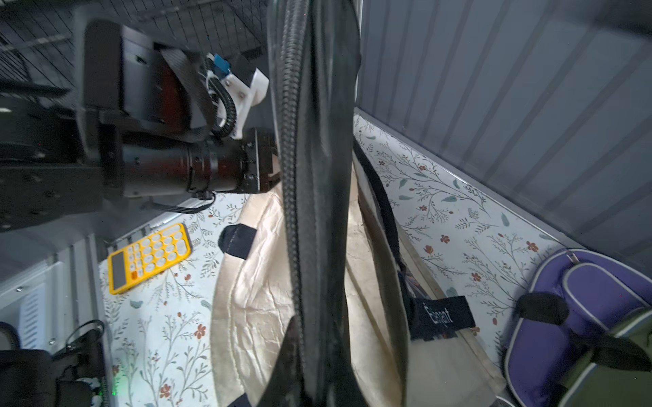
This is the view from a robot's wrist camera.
The camera's distance to the surface at (66, 93) comes out to 5.5 inches.
The camera's distance to the surface at (475, 182) comes out to 20.2 inches.
The camera's distance to the surface at (500, 136) comes out to 17.2 inches.
The camera's distance to the surface at (562, 351) comes out to 12.1 inches.
The camera's distance to the surface at (67, 242) comes out to 18.7 inches.
The camera's distance to the surface at (103, 99) comes out to 5.6 inches.
The range from the camera to the surface at (383, 99) is 24.7 inches.
